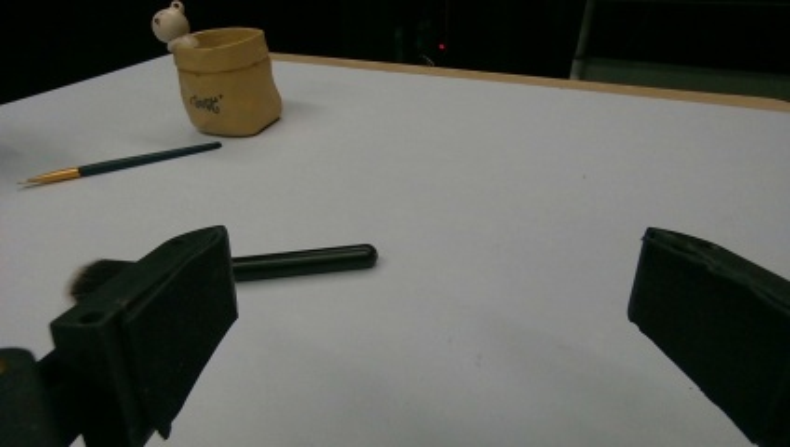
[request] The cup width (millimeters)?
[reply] 80 millimeters
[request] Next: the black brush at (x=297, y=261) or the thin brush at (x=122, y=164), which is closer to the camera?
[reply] the black brush
